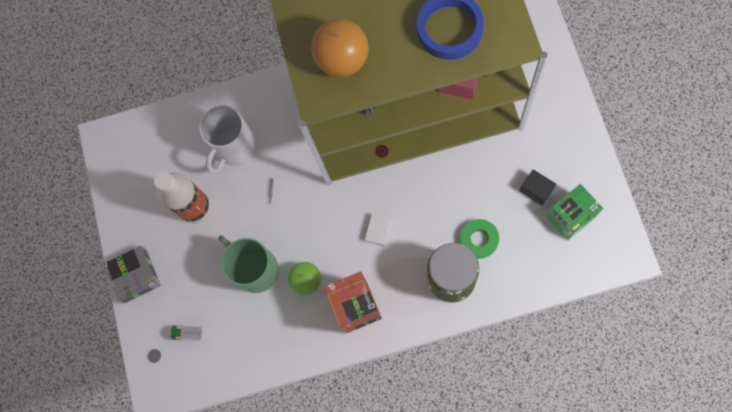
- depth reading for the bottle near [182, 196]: 1.34 m.
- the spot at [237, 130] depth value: 1.51 m.
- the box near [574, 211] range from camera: 1.35 m.
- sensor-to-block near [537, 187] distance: 1.40 m.
